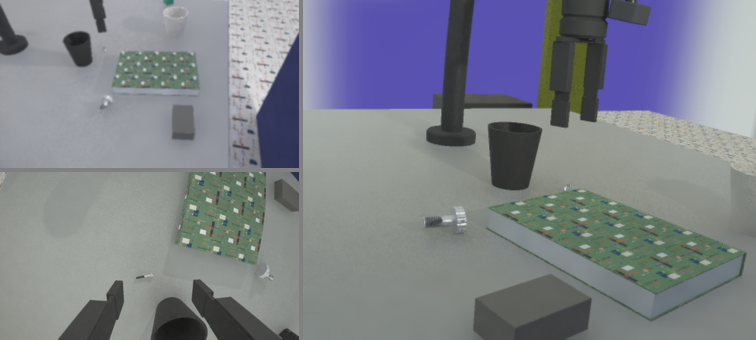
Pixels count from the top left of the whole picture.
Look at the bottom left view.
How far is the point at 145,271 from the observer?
0.770 feet

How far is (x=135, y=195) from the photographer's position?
0.721 ft

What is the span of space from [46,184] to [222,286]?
384 millimetres

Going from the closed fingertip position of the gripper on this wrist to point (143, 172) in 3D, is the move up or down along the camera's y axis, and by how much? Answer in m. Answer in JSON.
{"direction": "up", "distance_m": 0.172}

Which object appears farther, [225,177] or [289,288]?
[289,288]

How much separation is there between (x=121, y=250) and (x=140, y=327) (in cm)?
14.4

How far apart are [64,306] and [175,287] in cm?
21.4

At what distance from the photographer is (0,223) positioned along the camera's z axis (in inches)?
8.53

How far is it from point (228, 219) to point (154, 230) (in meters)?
0.119

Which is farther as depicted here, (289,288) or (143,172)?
(289,288)

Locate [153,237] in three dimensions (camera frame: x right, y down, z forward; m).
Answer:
(0.006, -0.030, 0.228)

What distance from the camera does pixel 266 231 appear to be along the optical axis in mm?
229

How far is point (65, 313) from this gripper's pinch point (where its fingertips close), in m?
0.221

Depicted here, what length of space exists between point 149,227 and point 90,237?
9.9cm

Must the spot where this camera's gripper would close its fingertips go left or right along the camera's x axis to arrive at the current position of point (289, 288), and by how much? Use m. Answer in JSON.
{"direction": "right", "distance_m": 0.351}

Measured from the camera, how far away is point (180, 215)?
22.4 centimetres

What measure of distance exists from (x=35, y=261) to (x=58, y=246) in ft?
0.228

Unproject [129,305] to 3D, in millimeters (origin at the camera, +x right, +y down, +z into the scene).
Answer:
(-34, 86, 242)

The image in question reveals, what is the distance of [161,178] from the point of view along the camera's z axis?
21.6 cm

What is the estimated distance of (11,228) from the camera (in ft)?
0.721

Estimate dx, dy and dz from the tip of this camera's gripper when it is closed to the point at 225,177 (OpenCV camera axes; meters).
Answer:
(0.116, -0.163, 0.055)

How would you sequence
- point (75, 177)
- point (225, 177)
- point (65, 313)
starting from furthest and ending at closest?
point (65, 313)
point (75, 177)
point (225, 177)

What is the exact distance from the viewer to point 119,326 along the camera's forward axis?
24.7cm

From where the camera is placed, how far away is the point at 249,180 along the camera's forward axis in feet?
0.631

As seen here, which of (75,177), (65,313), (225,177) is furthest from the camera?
(65,313)

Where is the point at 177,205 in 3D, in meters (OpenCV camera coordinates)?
(0.045, -0.080, 0.222)
